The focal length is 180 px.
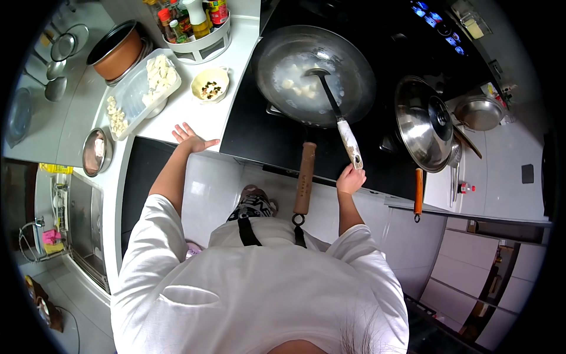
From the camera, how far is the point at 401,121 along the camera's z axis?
1.519ft

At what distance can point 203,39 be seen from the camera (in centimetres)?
45.1

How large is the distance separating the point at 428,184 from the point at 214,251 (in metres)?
0.92

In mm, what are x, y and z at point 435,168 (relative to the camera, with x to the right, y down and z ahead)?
(577, -27, 488)

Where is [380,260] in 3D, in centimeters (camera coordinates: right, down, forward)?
(19.2, 16.2, 28.1)

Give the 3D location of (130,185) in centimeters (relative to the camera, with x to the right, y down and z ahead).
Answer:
(-64.9, 4.3, 58.8)

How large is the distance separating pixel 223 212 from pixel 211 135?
0.86 metres

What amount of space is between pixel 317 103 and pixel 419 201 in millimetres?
443

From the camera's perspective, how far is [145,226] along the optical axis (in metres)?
0.22

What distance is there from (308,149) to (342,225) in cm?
24.2

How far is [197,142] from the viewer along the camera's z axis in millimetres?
493

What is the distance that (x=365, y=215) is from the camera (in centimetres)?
145.7

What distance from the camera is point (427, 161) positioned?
500mm

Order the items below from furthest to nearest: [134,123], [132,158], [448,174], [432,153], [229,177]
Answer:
[229,177] → [448,174] → [132,158] → [432,153] → [134,123]

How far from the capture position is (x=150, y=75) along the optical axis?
1.344 ft

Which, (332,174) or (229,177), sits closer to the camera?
(332,174)

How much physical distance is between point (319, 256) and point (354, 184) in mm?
352

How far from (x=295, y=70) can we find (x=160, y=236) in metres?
0.54

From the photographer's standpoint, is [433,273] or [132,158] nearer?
[132,158]

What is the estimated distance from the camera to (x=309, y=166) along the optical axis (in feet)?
1.24

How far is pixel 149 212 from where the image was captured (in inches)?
9.44

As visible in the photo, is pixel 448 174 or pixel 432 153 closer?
pixel 432 153

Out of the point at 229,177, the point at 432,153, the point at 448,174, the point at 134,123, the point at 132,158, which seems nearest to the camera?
the point at 134,123
